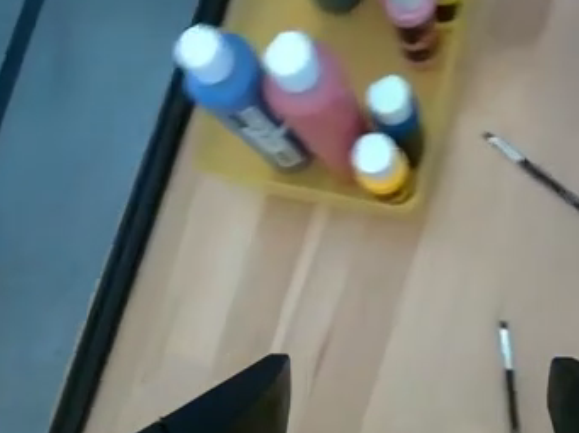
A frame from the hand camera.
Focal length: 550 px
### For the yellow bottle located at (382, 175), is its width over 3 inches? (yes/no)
no

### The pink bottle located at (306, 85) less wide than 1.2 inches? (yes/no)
no

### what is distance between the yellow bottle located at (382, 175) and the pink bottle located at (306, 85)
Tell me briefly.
roughly 3.0 inches

